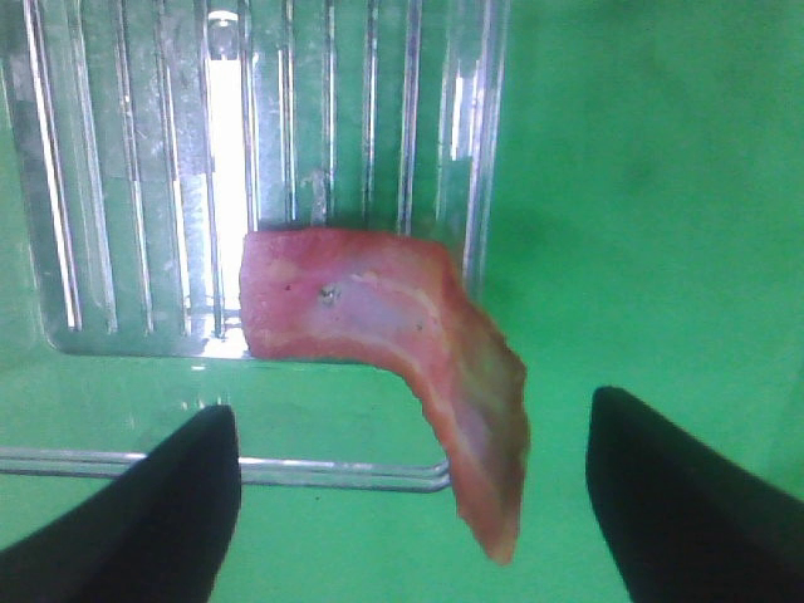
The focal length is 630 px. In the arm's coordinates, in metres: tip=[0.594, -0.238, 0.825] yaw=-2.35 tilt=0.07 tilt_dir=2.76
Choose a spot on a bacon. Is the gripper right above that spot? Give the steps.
Bacon: at (376, 314)
Where the gripper would land: (392, 294)
Gap right in the picture ≈ -0.005 m
Gap up in the picture ≈ -0.008 m
Picture right, in the arm's axes = (cos(yaw), sin(yaw)) = (cos(-2.35), sin(-2.35)) = (-0.703, -0.711)
Picture up, in the arm's axes = (-sin(yaw), cos(yaw)) = (0.711, -0.703)
Move = gap right × picture right + gap up × picture up = -0.005 × (-0.703, -0.711) + (-0.008) × (0.711, -0.703) = (-0.002, 0.009) m
New position = tip + move = (0.594, -0.238) + (-0.002, 0.009) = (0.592, -0.229) m
Distance to move = √((-0.002)² + 0.009²) = 0.009 m
Lined up (within 0.02 m)? 0.009 < 0.02, so yes
